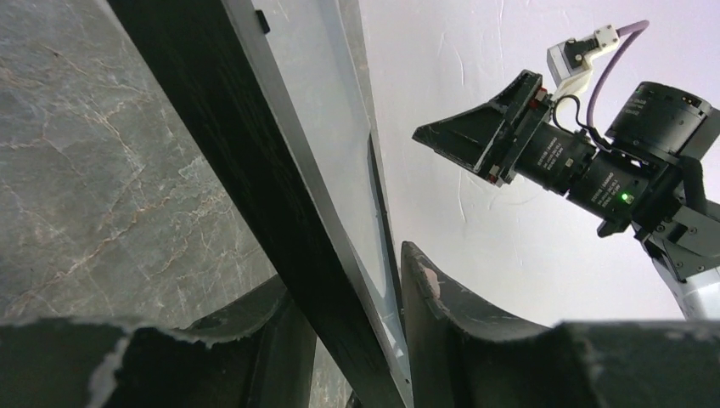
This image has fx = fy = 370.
Query: the spot at 368,135 further than 28 cm from cam
Result: yes
Query: camera to the spot at 212,100 longer than camera to the spot at 697,87?
Result: no
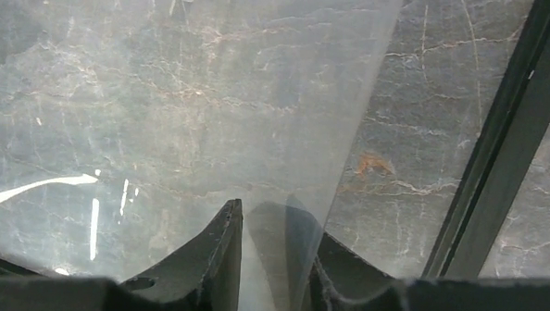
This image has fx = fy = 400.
Query: the spot at 25,105 further than 11 cm from cam
Result: yes
Query: camera to the spot at 291,108 longer than camera to the spot at 49,231?
Result: no
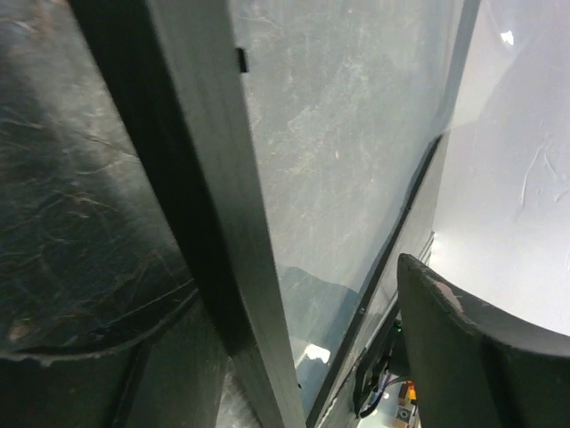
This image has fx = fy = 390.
Query: the spot at 367,111 further than 10 cm from cam
Result: yes
Query: camera to the spot at 451,108 longer than camera to the spot at 406,319?
Result: yes
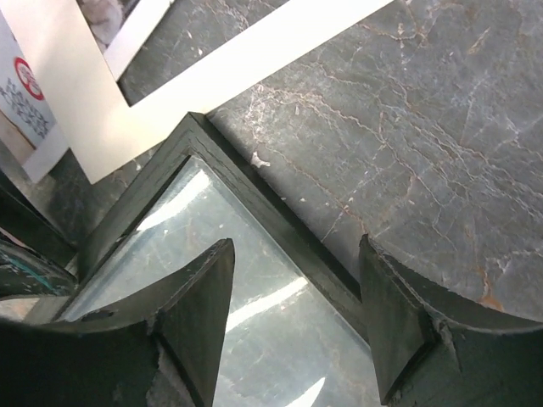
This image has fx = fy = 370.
Query: the spot at 147,47 further than 30 cm from cam
Result: no
Query: camera to the spot at 522,110 longer than camera to the spot at 64,82?
Result: no
